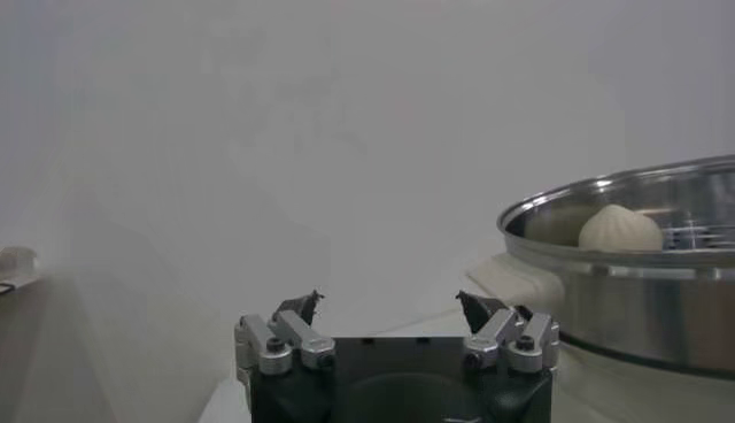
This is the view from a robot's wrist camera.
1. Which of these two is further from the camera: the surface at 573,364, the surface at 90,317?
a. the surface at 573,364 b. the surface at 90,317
b
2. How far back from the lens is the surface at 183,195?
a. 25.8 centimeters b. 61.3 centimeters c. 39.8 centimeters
b
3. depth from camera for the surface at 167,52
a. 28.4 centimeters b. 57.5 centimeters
b
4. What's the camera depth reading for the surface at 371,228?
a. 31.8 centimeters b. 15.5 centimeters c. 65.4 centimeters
c
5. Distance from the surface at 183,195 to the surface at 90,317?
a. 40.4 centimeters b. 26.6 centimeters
b
